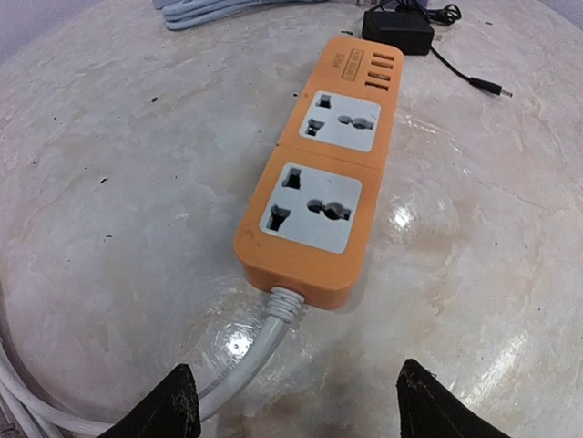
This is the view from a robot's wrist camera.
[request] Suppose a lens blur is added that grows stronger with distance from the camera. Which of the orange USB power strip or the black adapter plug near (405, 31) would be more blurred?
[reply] the black adapter plug
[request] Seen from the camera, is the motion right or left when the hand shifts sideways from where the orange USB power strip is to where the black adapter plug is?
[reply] right
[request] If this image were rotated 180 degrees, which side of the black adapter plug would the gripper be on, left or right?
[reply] right
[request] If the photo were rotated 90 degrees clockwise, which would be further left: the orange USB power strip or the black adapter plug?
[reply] the orange USB power strip
